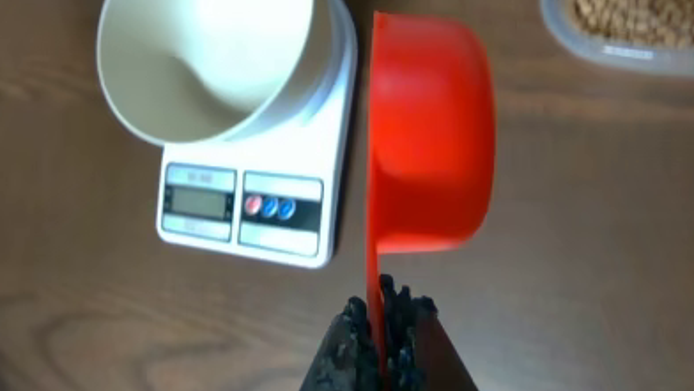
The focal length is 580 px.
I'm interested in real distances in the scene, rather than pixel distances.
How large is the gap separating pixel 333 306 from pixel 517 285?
0.423 ft

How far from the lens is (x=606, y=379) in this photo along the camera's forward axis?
1.119 ft

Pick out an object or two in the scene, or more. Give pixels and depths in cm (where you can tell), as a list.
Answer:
- bowl [206, 15]: 43.5 cm
- scoop [431, 131]

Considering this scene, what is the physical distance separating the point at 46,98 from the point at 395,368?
0.576 meters

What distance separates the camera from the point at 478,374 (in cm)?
37.2

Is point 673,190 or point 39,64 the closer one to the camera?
point 673,190

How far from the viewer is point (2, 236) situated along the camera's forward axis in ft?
1.840

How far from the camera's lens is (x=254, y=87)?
0.419 m

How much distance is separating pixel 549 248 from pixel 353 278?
0.444 feet

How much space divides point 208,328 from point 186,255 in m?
0.060

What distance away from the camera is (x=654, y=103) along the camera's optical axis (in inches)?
13.46

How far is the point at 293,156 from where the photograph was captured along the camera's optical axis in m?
0.415

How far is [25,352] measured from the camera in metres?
0.533

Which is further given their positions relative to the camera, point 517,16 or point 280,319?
point 280,319

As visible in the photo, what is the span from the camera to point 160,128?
1.256ft

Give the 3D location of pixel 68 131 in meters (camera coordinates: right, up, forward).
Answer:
(-0.260, 0.060, 0.541)

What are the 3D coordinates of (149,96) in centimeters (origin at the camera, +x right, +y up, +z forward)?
(-13.9, 7.1, 40.6)

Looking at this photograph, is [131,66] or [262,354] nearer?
[131,66]
